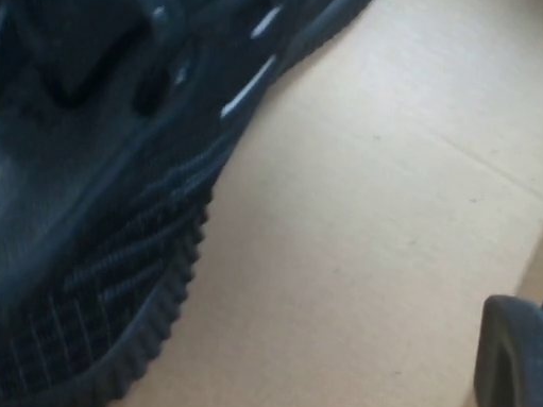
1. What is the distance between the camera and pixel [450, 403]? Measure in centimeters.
Roughly 21.3 cm.
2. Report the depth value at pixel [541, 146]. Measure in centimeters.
Roughly 24.3 cm.
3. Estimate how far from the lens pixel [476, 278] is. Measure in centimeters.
Roughly 22.6 cm.
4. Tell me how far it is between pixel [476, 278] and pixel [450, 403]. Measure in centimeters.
Roughly 4.4 cm.
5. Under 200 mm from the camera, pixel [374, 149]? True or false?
False.
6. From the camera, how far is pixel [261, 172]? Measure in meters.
Roughly 0.231 m.
